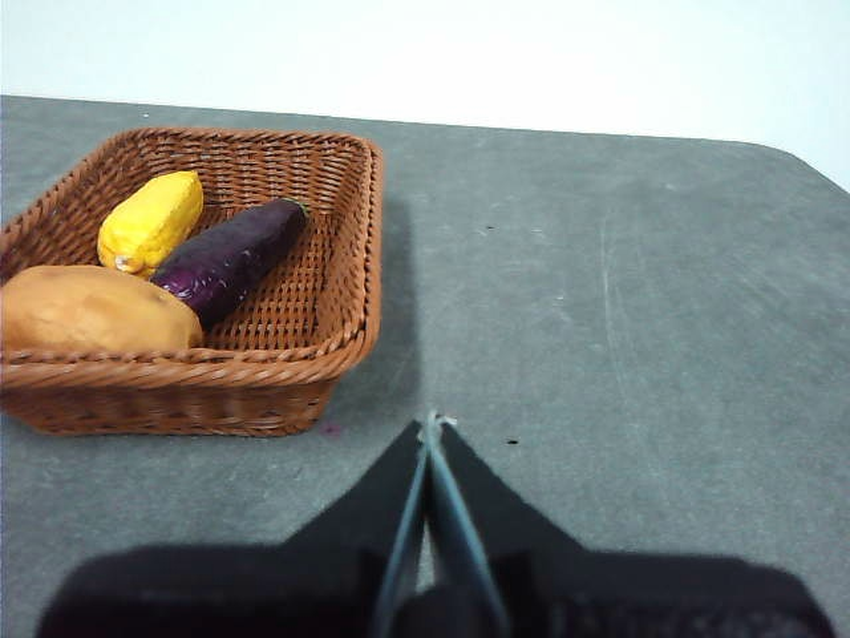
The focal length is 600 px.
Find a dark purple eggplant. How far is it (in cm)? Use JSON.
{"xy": [214, 269], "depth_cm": 31.5}
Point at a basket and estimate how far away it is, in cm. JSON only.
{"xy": [267, 368], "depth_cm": 23.2}
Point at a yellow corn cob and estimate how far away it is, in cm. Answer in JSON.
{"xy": [146, 226], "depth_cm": 34.1}
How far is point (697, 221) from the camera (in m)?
0.526
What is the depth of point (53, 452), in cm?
26.6
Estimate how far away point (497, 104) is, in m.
0.697
